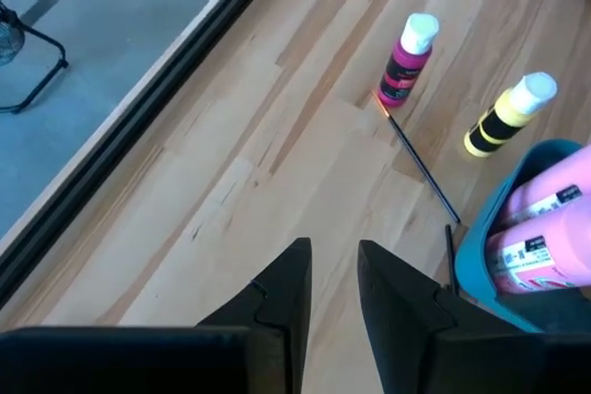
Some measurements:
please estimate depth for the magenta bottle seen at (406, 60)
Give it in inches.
12.4 inches

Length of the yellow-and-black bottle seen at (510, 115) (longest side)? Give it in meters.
0.099 meters

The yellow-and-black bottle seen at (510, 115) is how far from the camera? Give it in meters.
0.295 meters

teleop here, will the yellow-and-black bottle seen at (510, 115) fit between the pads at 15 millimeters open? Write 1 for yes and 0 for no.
0

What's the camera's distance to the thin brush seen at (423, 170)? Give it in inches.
14.0 inches

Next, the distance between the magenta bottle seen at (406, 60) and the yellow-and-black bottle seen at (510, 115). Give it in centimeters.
10.0 centimeters

